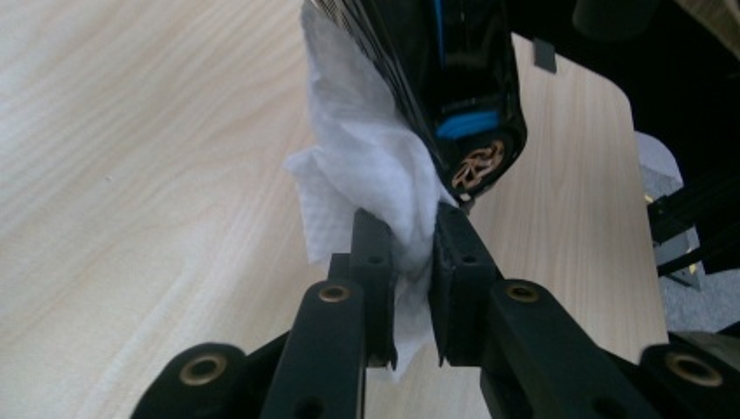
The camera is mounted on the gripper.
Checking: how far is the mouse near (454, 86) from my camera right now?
3.5 inches

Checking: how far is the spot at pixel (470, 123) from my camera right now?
3.8 inches

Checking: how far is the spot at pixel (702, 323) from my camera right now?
46.9 inches

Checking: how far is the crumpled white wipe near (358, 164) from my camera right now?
3.7 inches

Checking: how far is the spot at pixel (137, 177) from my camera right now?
6.5 inches

